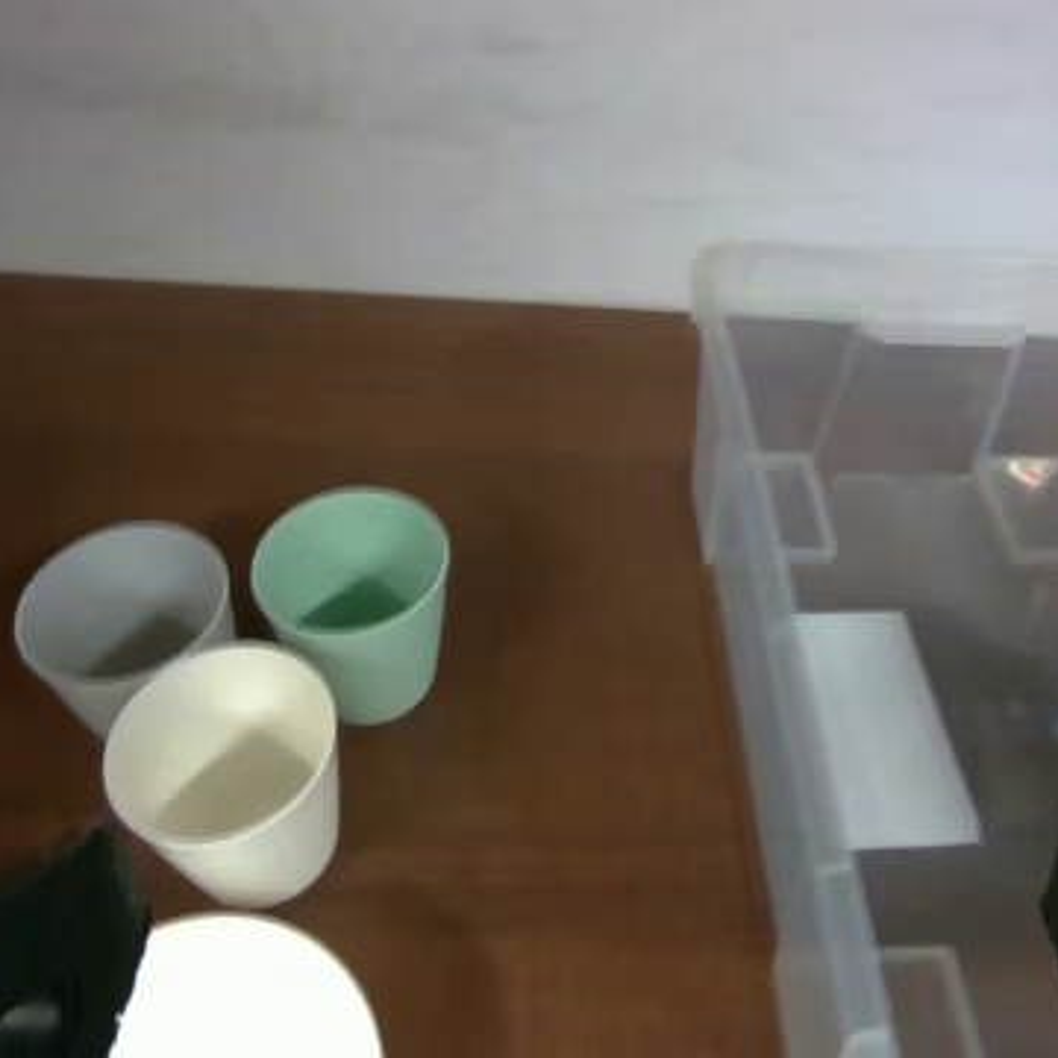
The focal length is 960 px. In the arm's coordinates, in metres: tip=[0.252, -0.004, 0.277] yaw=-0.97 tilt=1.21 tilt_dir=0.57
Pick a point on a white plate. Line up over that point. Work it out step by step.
White plate: pixel (245, 988)
Spot straight below the gripper: below the image
Gap right in the image ≈ -0.102 m
Gap up in the image ≈ 0.066 m
Image right, in the arm's axes = (cos(yaw), sin(yaw)) = (cos(-0.97), sin(-0.97)) = (0.565, -0.825)
Image up, in the arm's axes = (-sin(yaw), cos(yaw)) = (0.825, 0.565)
Move = gap right · image right + gap up · image up = -0.102 · (0.565, -0.825) + 0.066 · (0.825, 0.565) = (-0.003, 0.121) m
New position = tip + move = (0.252, -0.004) + (-0.003, 0.121) = (0.249, 0.117) m
Length of the move = √((-0.003)² + 0.121²) = 0.121 m
Lined up before the move (within 0.02 m)? 0.121 ≥ 0.02, so no
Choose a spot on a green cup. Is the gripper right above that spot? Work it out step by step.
Green cup: pixel (351, 559)
Spot straight below the gripper: below the image
Gap right in the image ≈ -0.094 m
Gap up in the image ≈ 0.239 m
Image right, in the arm's axes = (cos(yaw), sin(yaw)) = (cos(-0.97), sin(-0.97)) = (0.565, -0.825)
Image up, in the arm's axes = (-sin(yaw), cos(yaw)) = (0.825, 0.565)
Move = gap right · image right + gap up · image up = -0.094 · (0.565, -0.825) + 0.239 · (0.825, 0.565) = (0.144, 0.213) m
New position = tip + move = (0.252, -0.004) + (0.144, 0.213) = (0.396, 0.209) m
Length of the move = √(0.144² + 0.213²) = 0.257 m
Lined up (within 0.02 m)? 0.257 ≥ 0.02, so no
